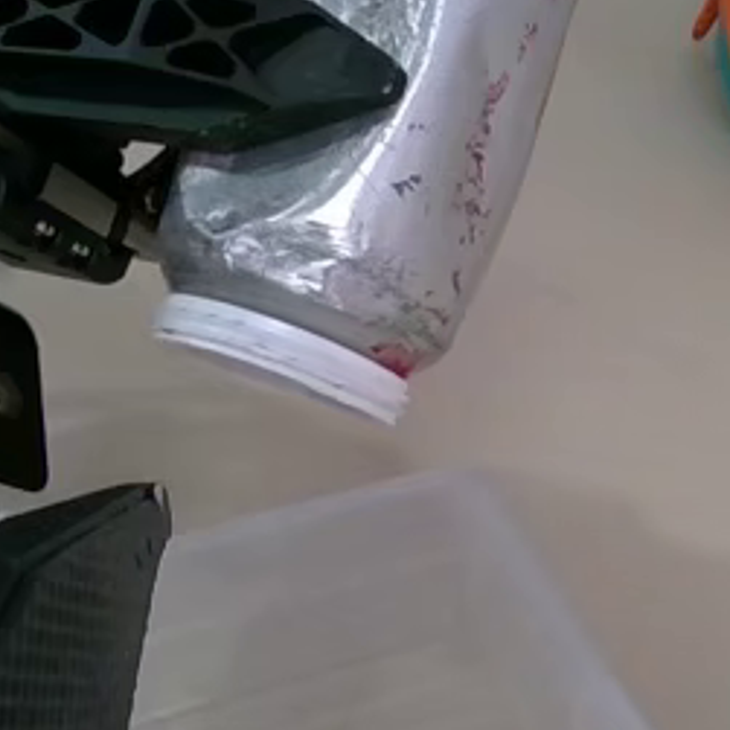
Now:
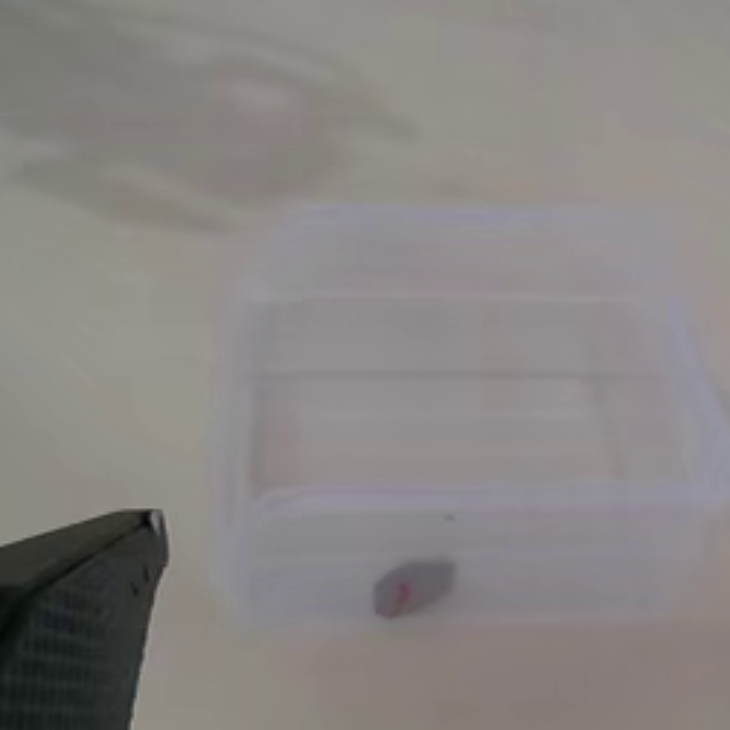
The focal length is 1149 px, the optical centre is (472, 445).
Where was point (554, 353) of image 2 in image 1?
[416, 617]
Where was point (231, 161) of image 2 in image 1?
hidden
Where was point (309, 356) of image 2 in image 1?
[164, 693]
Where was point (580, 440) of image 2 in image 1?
[465, 709]
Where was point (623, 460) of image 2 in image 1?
[515, 719]
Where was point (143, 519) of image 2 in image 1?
on the gripper
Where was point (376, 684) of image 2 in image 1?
out of view
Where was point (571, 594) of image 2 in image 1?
out of view
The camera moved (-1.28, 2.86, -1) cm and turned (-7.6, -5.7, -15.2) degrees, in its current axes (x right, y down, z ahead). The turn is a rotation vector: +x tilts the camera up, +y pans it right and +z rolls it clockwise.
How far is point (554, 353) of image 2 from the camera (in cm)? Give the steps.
In image 1: (416, 617)
Lens distortion: small
With the camera's turn undone = (416, 617) rotated by (7.6, 5.7, 15.2) degrees = (507, 459)
Shift in y = 459 - 353 = 106 px
Pixels from centre = 459 - 445 = 14 px
Depth = (focal length * move down - pixels from centre * move ahead) / shift = (1149 * 2.86 - 14 * (-1)) / 106 = (3286.14 - (-14)) / 106 = 3300.14 / 106 = 31.1 cm
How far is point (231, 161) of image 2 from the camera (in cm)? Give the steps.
In image 1: hidden, so can't triangulate
Estimated depth: about 37.1 cm
